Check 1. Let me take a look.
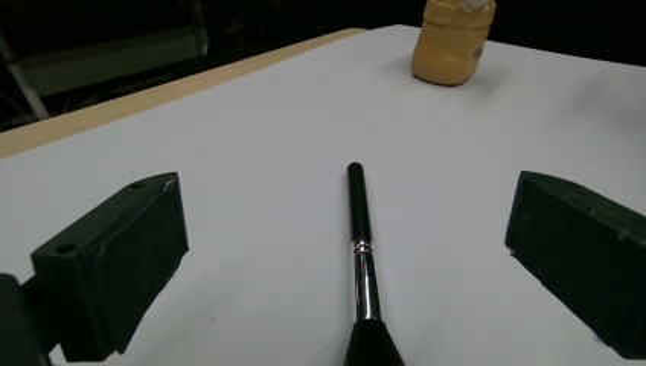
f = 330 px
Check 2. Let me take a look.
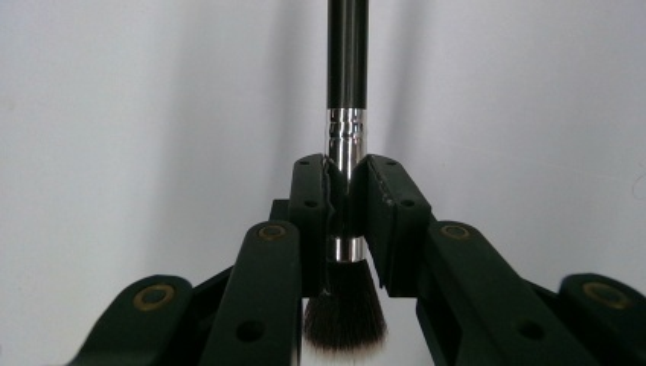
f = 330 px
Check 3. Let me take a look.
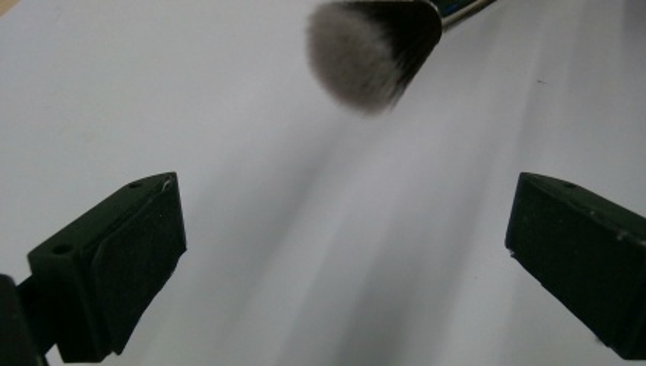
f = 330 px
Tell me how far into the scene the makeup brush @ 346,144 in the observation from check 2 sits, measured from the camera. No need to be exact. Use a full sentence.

From where the picture was taken, the makeup brush @ 346,144 in the observation from check 2 is about 89 mm away.

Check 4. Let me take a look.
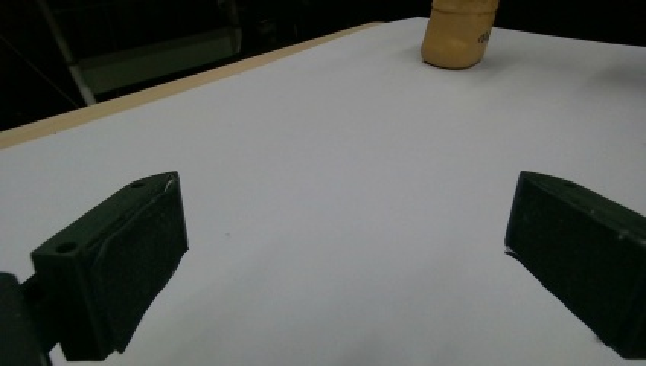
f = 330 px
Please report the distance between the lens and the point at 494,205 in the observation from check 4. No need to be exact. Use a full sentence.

The camera depth at the point at 494,205 in the observation from check 4 is 206 mm.

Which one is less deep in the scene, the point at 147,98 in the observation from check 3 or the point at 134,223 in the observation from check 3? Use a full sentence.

Looking at the point at 147,98 in the observation from check 3 and the point at 134,223 in the observation from check 3, what sits nearer the lens is the point at 134,223 in the observation from check 3.

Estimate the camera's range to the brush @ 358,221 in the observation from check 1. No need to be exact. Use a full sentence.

The estimated depth of the brush @ 358,221 in the observation from check 1 from the camera is 183 mm.

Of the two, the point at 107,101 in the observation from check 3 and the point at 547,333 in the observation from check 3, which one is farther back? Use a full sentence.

Depth comparison of the point at 107,101 in the observation from check 3 and the point at 547,333 in the observation from check 3: the farther is the point at 107,101 in the observation from check 3.

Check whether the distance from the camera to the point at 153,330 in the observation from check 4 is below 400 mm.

yes

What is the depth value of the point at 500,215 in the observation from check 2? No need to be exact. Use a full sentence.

The camera is separated from the point at 500,215 in the observation from check 2 by 165 mm.

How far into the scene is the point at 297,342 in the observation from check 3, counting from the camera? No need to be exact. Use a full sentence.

The point at 297,342 in the observation from check 3 is at a depth of 143 mm.

